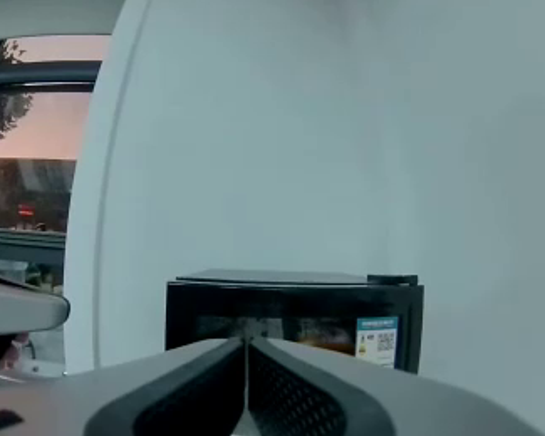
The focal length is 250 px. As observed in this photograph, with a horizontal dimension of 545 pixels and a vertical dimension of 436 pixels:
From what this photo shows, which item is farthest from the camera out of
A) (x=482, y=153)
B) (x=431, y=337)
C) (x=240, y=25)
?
(x=240, y=25)

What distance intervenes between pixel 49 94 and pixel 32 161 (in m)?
0.347

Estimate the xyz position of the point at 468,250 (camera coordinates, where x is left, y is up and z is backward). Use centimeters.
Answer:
(-53.8, -8.9, -60.6)

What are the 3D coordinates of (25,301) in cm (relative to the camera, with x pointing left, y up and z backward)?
(16.1, -5.6, -11.9)

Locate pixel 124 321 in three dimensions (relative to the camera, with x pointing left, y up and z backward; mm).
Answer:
(423, -302, -634)

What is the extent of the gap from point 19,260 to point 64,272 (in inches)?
15.97

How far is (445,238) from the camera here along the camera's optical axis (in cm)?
67.9

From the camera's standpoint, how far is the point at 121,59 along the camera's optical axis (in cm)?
72.0

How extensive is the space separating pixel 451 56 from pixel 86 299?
4.333 ft

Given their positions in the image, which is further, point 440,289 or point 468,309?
point 440,289

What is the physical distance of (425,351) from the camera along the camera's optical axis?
0.682 m

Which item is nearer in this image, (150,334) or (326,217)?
(150,334)

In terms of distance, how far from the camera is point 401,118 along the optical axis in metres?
0.830

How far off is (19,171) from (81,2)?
0.933 metres

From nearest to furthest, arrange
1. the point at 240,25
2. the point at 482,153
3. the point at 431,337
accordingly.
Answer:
the point at 482,153
the point at 431,337
the point at 240,25

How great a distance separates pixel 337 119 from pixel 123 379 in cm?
103.5

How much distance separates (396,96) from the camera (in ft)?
2.778

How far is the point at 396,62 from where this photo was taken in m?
0.838

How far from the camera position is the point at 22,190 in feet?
2.661

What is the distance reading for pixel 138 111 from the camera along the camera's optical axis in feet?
2.388

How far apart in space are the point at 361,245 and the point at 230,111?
662 millimetres

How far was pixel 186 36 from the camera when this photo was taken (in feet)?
2.677

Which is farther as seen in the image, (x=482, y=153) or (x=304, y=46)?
(x=304, y=46)
